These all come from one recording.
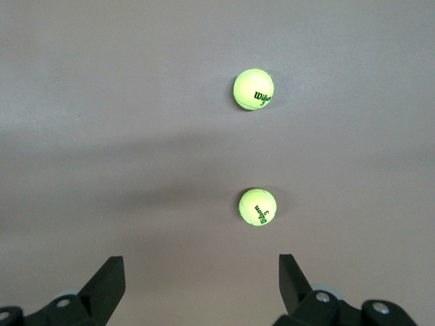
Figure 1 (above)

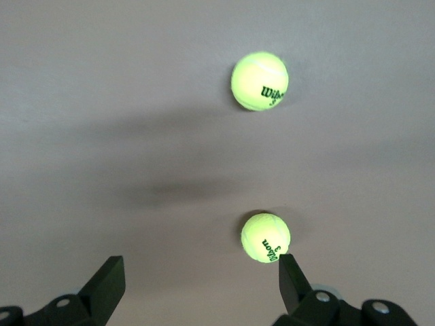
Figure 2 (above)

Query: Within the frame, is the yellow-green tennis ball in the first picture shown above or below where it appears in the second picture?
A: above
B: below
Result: A
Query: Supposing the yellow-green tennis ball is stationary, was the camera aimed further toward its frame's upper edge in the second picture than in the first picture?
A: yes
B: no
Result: A
